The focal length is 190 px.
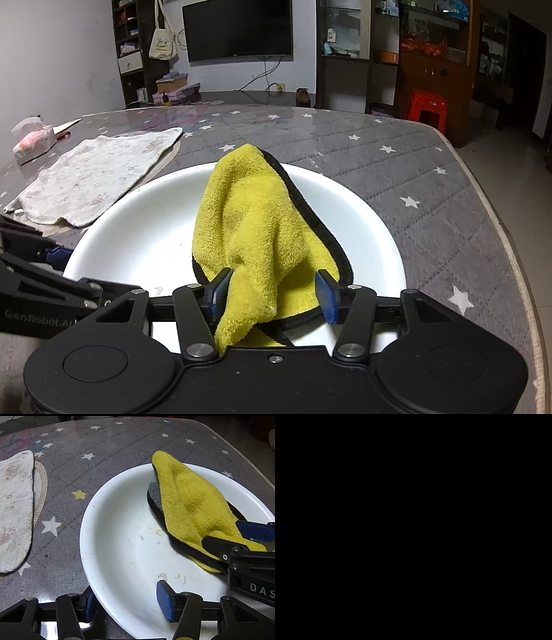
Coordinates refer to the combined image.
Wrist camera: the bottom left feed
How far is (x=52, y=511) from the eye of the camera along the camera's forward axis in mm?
224

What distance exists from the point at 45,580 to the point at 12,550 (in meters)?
0.058

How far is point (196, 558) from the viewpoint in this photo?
0.611 feet

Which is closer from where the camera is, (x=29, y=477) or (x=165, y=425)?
(x=29, y=477)

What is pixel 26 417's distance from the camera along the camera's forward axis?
5.270 feet

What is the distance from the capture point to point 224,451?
0.398 m

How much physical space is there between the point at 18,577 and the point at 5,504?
0.131 metres

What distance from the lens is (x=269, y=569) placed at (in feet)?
0.366

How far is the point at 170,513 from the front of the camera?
197mm

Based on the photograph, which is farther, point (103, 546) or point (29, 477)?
point (29, 477)

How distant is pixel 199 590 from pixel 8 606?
186 millimetres

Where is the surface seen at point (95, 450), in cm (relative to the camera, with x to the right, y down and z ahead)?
(-7.7, -14.7, 33.4)

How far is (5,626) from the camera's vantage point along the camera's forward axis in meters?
0.056

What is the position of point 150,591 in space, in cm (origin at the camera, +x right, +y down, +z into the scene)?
(1.2, 5.6, 16.5)

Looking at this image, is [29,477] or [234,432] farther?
[234,432]

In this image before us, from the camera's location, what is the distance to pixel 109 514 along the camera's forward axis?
0.615 ft

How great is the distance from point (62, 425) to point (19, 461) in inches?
8.04
